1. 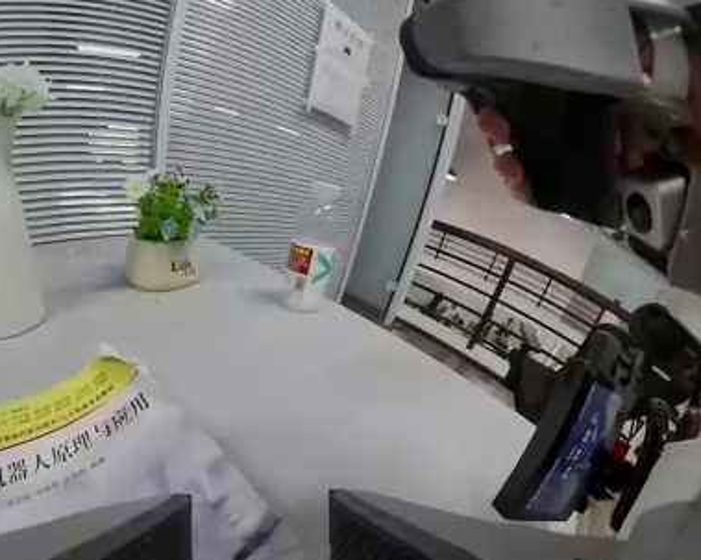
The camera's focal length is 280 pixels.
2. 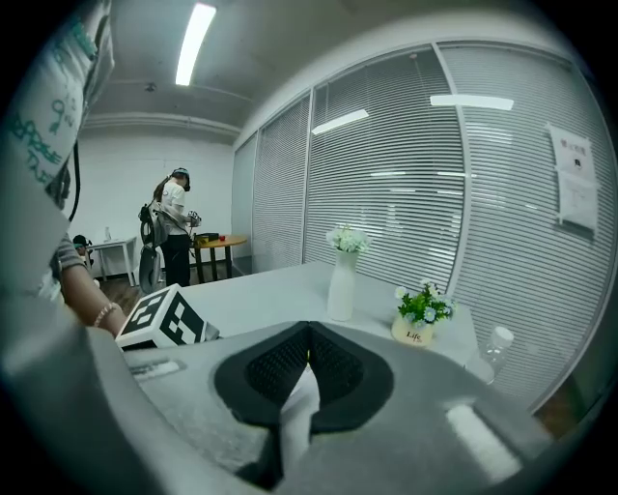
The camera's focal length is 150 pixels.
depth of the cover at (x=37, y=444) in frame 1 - 7.9cm
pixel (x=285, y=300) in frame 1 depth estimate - 43.2cm
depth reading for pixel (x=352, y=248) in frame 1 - 170.6cm
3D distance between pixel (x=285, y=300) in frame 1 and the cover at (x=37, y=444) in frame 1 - 36.9cm
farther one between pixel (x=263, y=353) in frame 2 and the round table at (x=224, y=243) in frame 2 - the round table at (x=224, y=243) in frame 2
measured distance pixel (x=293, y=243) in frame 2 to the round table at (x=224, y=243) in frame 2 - 92.2cm
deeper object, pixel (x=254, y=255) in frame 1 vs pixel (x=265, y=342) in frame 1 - pixel (x=254, y=255) in frame 1
